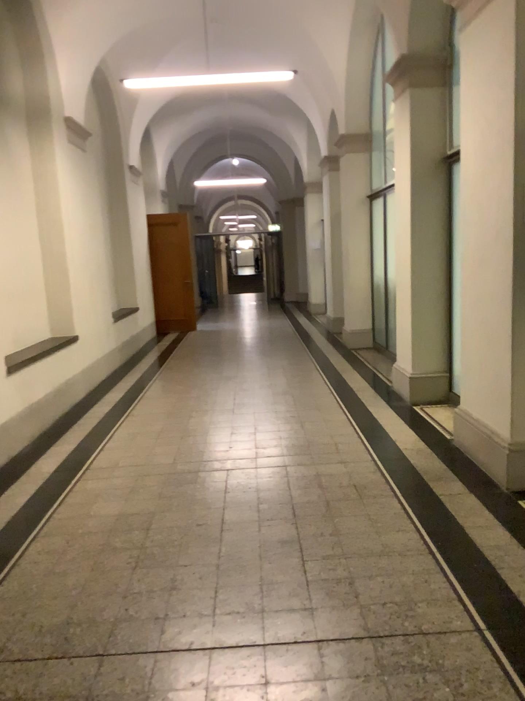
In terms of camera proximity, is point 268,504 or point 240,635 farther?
point 268,504

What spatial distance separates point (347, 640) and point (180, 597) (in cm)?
74

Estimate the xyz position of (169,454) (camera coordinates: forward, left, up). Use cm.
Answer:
(428, 69, -78)

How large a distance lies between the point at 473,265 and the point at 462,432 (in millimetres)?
1146

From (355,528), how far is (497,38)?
2762mm

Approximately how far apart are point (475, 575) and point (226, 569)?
3.62 feet

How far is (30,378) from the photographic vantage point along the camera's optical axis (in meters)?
4.88

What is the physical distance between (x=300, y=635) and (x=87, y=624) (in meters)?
0.86

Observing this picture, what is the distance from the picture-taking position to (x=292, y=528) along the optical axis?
3.05 m

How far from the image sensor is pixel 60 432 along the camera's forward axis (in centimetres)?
484

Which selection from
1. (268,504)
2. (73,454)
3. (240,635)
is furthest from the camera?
(73,454)

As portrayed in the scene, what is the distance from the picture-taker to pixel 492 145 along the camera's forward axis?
134 inches

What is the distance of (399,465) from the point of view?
12.6 ft

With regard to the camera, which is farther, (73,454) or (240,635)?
(73,454)

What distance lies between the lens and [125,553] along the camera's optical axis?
2.89 meters

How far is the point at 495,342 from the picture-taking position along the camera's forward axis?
356 cm

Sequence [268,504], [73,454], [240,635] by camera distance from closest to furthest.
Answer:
1. [240,635]
2. [268,504]
3. [73,454]

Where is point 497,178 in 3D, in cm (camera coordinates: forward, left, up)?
(340, -137, 100)

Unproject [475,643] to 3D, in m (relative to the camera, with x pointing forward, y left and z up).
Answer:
(2.11, -0.77, -1.07)

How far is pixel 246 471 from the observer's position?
3.89 meters

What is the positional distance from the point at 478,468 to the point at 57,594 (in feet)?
8.38

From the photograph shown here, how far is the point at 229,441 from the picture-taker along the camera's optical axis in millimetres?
4508
